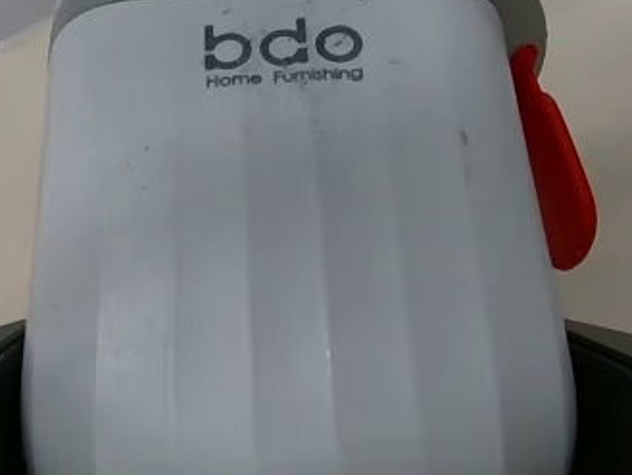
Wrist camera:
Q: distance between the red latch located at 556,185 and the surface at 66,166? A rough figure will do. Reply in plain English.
Estimated: 67 mm.
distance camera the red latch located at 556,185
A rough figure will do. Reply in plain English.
About 111 mm from the camera.
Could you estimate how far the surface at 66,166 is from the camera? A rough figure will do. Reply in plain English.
The surface at 66,166 sits about 88 mm away.
